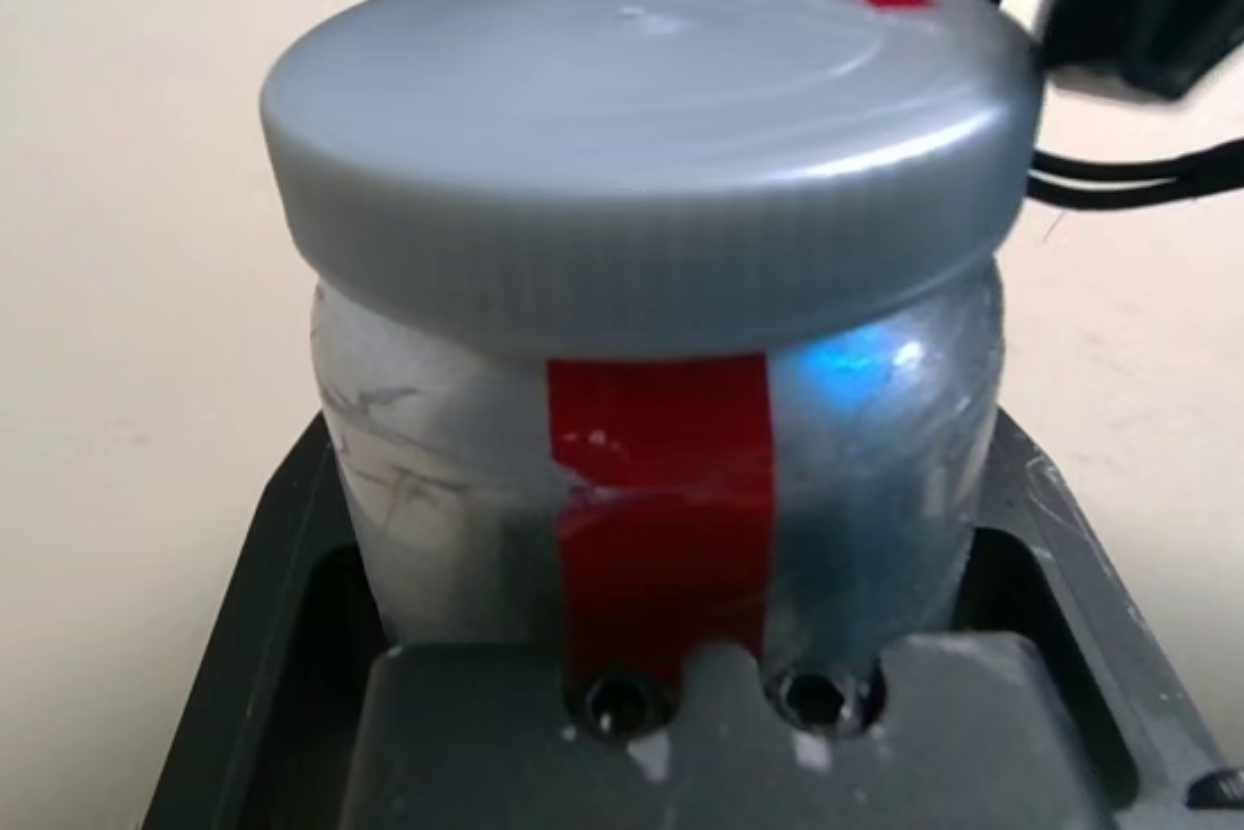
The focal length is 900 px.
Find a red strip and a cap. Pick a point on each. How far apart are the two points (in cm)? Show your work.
Red strip: pixel (666, 546), depth ≈ 6.2 cm
Cap: pixel (629, 152), depth ≈ 5.5 cm
Difference in the image plane ≈ 2.6 cm
Depth difference = 6.2 − 5.5 = 0.7 cm
Total distance = √(difference in the image plane² + depth difference²) = √(2.6² + 0.7²) = 2.7 cm
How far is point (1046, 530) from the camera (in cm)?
7.8
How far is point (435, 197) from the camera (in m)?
0.055
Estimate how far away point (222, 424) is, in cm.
24.0
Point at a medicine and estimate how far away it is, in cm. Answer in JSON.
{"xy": [650, 220], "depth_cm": 5.3}
